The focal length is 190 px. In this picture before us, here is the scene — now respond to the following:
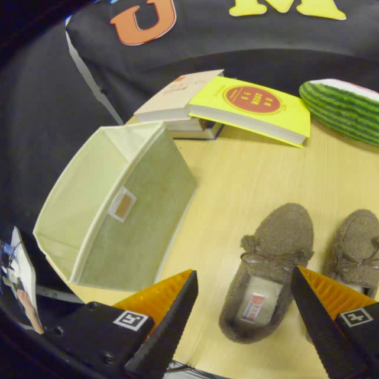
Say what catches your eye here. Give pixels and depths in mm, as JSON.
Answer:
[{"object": "bench", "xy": [271, 175], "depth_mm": 283}]

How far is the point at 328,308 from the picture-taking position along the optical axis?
2.31 inches

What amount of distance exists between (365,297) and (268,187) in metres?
0.232

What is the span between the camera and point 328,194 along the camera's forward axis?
227 millimetres

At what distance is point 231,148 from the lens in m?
0.348

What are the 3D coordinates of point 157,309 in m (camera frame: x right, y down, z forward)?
(-0.024, 0.074, 0.085)

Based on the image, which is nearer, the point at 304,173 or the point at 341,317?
the point at 341,317

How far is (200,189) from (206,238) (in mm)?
96

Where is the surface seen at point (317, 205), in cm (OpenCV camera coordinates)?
(17.8, 2.5, 22.4)

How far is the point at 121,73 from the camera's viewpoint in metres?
0.674

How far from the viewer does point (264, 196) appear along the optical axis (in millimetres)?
265

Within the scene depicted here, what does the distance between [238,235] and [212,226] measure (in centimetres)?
4.2

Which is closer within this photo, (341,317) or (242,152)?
(341,317)

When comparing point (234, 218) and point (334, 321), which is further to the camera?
point (234, 218)

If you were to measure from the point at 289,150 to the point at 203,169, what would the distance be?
0.161m

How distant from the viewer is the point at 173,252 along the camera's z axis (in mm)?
266

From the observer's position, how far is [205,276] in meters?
0.229

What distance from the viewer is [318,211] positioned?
0.218 metres
